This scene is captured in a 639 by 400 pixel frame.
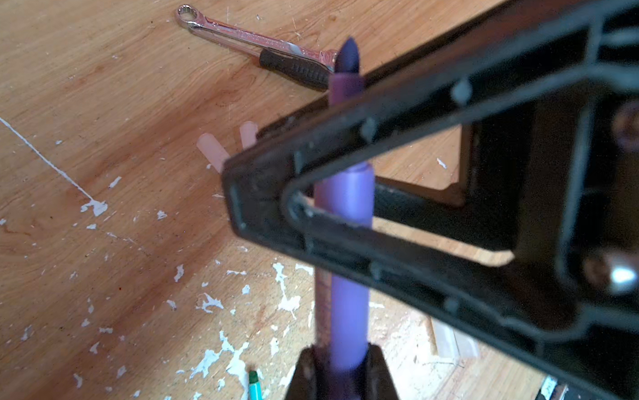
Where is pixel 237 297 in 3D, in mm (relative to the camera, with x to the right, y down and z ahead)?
(-61, 68, 236)

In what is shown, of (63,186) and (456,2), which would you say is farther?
(456,2)

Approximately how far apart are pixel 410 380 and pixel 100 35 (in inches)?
15.01

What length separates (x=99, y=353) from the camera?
21.3cm

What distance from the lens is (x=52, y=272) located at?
0.727 feet

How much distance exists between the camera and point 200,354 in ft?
0.73

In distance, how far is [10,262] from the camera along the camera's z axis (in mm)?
220

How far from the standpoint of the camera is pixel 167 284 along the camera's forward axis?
0.23 meters

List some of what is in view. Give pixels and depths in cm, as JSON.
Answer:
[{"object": "tabletop", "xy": [35, 116], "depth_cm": 25.0}]

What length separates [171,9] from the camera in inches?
11.77

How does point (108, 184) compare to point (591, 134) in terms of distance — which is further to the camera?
point (108, 184)

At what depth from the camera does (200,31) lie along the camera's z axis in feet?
0.96

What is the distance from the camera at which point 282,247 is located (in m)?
0.07

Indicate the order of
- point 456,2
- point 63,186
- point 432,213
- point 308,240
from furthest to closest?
point 456,2, point 63,186, point 432,213, point 308,240

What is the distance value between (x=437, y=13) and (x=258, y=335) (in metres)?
0.39

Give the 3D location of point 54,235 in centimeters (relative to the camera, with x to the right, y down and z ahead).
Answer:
(-18.8, 2.3, 22.8)

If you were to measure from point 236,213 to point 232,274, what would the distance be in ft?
0.62
